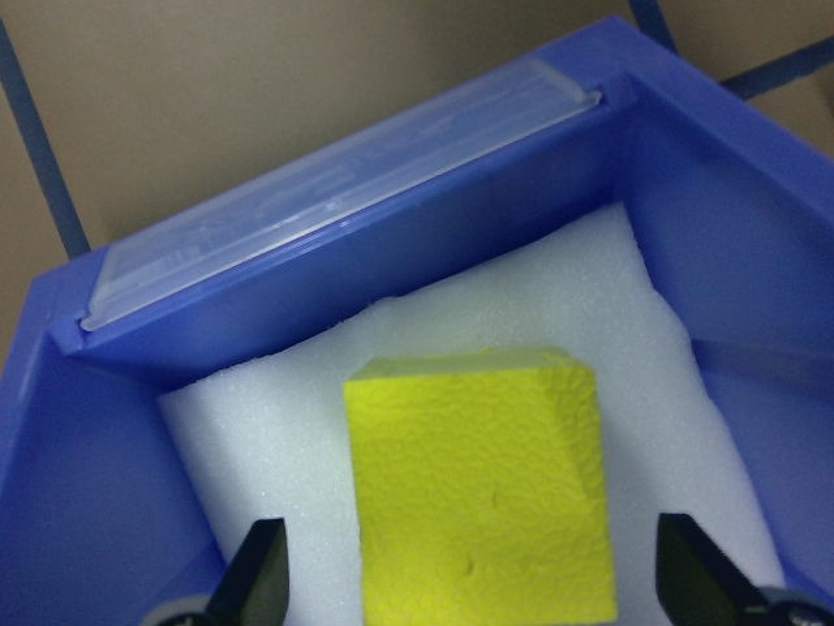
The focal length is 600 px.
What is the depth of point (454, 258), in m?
0.199
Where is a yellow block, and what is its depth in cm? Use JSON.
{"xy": [481, 489], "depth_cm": 14.1}
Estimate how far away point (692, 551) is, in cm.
12.2
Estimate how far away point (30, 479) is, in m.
0.146
